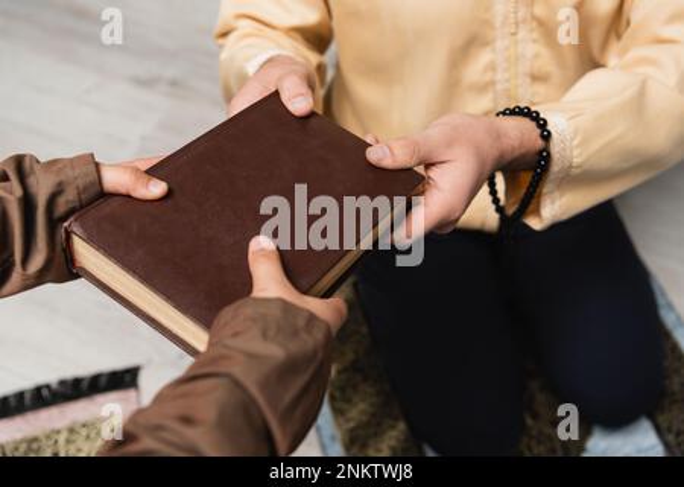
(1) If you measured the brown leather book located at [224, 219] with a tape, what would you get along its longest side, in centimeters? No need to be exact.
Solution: around 24 centimetres
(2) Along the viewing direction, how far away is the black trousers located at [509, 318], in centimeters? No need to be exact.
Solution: around 116 centimetres
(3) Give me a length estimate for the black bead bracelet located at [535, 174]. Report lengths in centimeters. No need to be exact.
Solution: around 10 centimetres
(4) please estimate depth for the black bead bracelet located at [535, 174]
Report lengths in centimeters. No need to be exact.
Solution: around 94 centimetres
